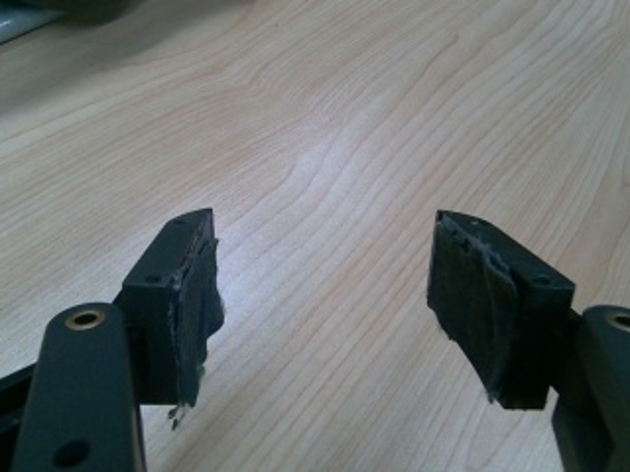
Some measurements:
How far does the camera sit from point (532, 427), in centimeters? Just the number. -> 17.0
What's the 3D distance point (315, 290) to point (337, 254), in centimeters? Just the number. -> 1.9
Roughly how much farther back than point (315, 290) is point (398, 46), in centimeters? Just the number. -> 8.3
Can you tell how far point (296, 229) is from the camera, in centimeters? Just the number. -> 18.1
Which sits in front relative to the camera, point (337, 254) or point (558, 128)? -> point (337, 254)
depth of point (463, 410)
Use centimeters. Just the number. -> 16.6
